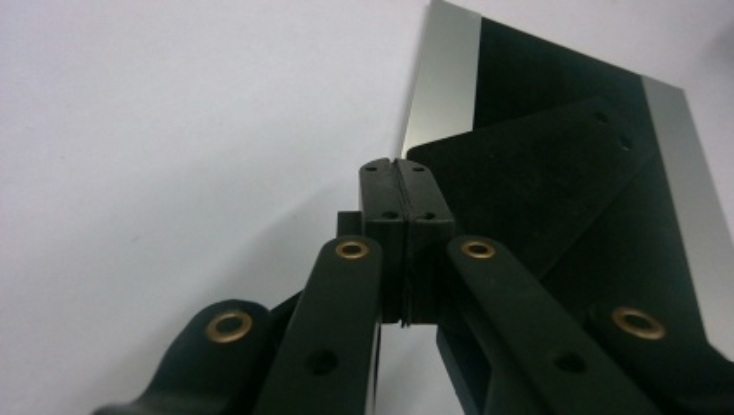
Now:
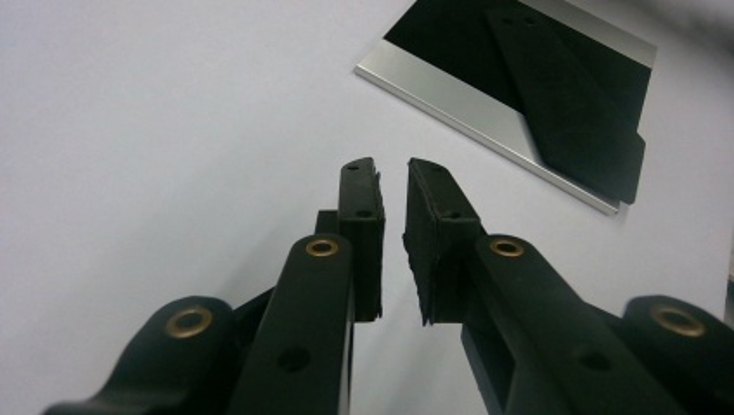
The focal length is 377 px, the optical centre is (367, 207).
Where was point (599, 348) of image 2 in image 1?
on the gripper
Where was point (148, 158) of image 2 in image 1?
[345, 173]
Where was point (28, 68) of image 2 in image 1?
[226, 48]
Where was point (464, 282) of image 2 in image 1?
on the gripper
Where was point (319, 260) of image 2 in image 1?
on the gripper
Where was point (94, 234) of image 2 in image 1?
[289, 254]
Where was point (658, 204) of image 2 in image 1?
out of view
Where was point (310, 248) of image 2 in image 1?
on the gripper
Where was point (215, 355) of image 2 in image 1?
on the gripper
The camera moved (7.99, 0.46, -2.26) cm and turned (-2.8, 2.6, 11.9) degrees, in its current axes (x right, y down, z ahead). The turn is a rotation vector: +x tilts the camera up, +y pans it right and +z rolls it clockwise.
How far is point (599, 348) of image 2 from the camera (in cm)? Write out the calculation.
Same point in image 1: it moves with the camera, so can't triangulate
Estimated depth: about 5.3 cm
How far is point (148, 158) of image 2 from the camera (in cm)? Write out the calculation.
Same point in image 1: (345, 173)
Lens distortion: small
Corrected for the turn = (345, 173) rotated by (2.8, -2.6, -11.9) degrees = (319, 161)
Disparity in x = 319 - 148 = 171 px
Pixels from centre = 319 - 367 = -48 px
Depth = (focal length * move right - pixels from centre * move ahead) / disparity = (377 * 7.99 - (-48) * (-2.26)) / 171 = (3012.23 - 108.48) / 171 = 2903.75 / 171 = 17.0 cm
